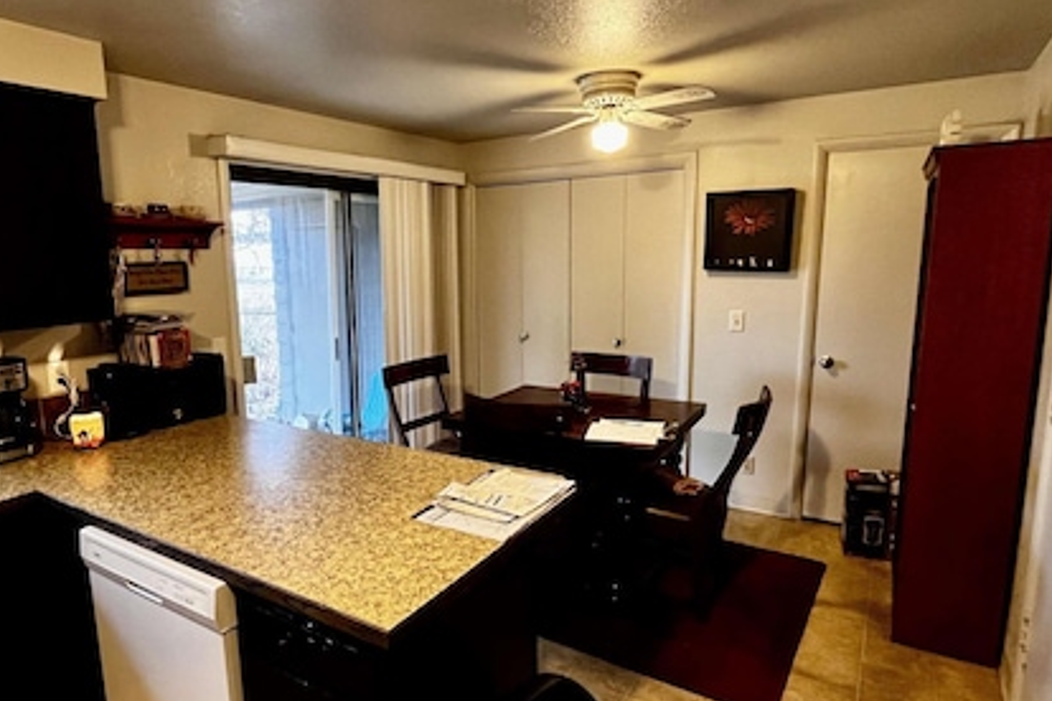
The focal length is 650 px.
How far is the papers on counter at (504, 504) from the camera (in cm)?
163.5
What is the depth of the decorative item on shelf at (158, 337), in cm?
249.8
